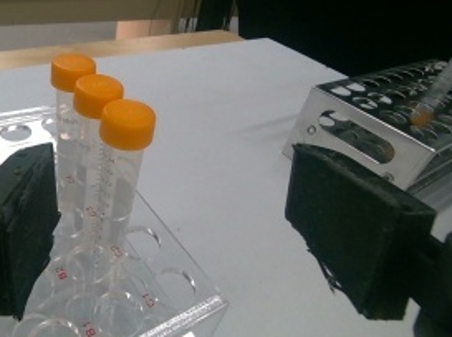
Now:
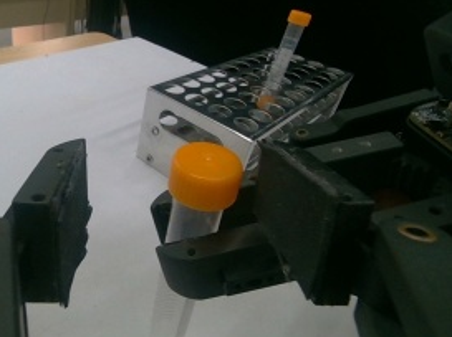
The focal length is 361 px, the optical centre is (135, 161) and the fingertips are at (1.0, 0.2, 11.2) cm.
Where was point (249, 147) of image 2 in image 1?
[429, 156]
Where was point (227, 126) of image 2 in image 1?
[402, 132]
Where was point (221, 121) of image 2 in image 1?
[395, 126]
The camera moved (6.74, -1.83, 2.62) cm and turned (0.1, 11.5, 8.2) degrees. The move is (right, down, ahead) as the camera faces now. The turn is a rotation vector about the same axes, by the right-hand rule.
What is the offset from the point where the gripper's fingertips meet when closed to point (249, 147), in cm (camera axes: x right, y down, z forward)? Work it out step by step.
Same point in image 1: (429, 156)
Lens distortion: small
Corrected for the turn = (429, 156) rotated by (-0.1, -11.5, -8.2) degrees = (321, 125)
Disparity in x = 321 - 249 = 72 px
Pixels from centre = 321 - 135 = 186 px
Depth = (focal length * move right - pixels from centre * move ahead) / disparity = (361 * 6.74 - 186 * 2.62) / 72 = (2433.14 - 487.32) / 72 = 1945.82 / 72 = 27.0 cm
Right of the camera = (x - centre x) * depth / focal length = (249 - 135) * 27.0 / 361 = 8.5 cm
Down from the camera = (y - centre y) * depth / focal length = (147 - 161) * 27.0 / 361 = -1.0 cm
Offset = (right, down, depth) - fingertips = (8.5, -1.0, 27.0) - (1.0, 0.2, 11.2) = (7.5, -1.2, 15.8) cm
Between the fingers? no
